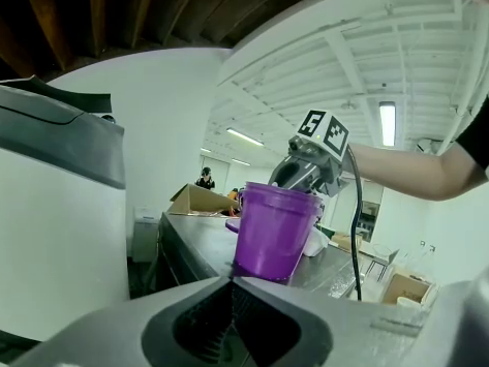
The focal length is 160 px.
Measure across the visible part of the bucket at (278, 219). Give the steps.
Physical size ~ 12.3 cm
Edges: (239, 226), (305, 240)
Apparent size = sqrt((305 - 239)**2 + (240 - 226)**2) = 67 px
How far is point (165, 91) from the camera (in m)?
1.17
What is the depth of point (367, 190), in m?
3.80
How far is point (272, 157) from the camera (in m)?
4.71
